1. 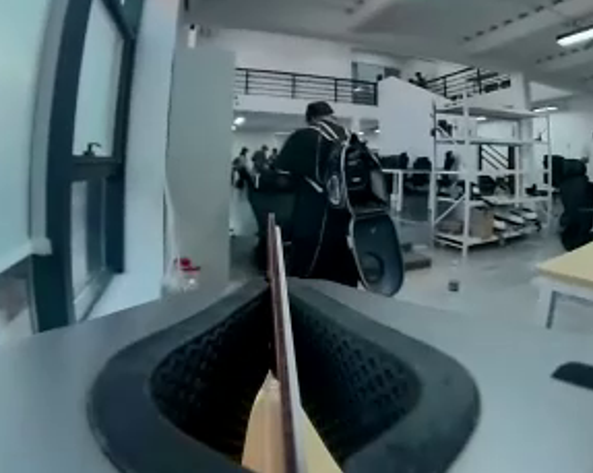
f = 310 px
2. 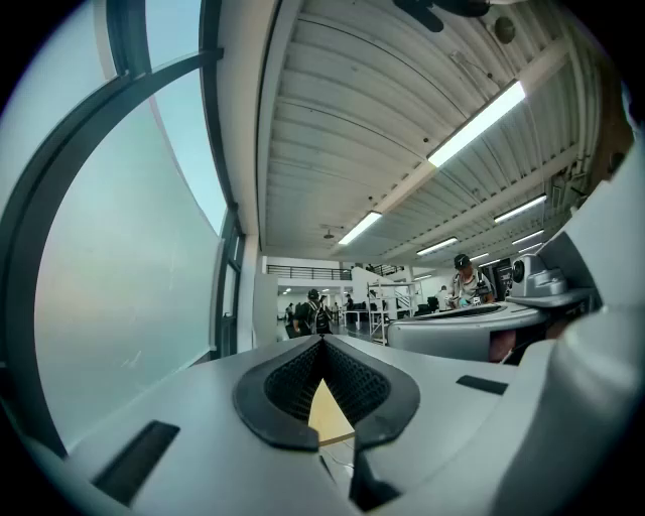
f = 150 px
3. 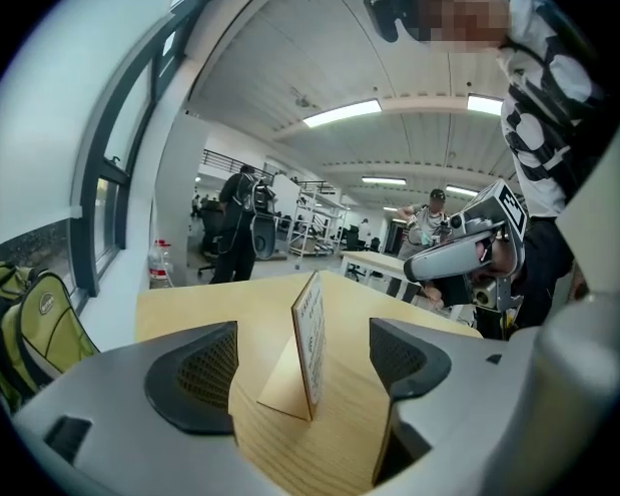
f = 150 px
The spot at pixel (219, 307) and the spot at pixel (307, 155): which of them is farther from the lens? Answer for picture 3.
spot at pixel (307, 155)
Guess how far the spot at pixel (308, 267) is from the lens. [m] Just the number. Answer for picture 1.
1.76
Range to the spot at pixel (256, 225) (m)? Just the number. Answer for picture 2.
2.39
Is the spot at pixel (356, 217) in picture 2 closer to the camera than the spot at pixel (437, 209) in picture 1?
yes
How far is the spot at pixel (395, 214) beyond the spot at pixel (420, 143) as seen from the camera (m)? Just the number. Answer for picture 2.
1.39
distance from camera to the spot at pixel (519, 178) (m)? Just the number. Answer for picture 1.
4.24
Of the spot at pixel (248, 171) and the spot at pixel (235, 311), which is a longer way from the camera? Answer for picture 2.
spot at pixel (235, 311)
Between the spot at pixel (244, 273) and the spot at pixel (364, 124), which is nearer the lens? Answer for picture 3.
spot at pixel (244, 273)
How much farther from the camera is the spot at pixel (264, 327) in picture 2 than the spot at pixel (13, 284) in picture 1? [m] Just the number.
1.52
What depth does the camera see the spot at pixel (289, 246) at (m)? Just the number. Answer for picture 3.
4.39
